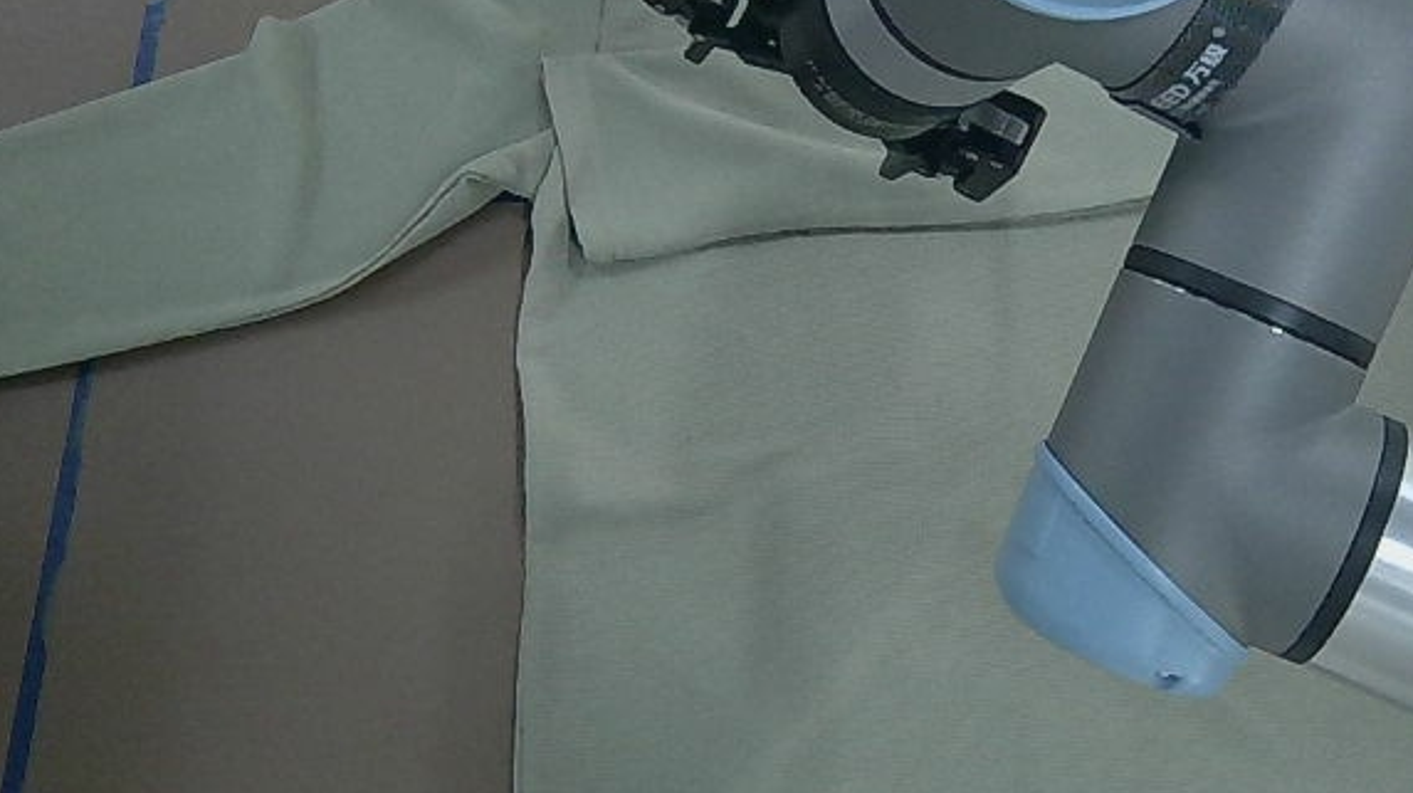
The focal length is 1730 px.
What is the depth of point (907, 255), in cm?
88.4
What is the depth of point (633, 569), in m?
0.826
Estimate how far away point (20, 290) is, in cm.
87.1
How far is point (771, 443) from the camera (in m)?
0.851
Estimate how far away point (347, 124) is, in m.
0.912
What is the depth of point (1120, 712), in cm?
80.3
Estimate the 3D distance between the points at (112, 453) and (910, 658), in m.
0.405
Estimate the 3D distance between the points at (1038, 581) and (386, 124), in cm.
57.1
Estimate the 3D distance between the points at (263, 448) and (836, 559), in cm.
28.9
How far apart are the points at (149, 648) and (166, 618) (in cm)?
1.5
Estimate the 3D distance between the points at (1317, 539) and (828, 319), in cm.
44.9
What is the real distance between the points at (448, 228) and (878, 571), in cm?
28.6
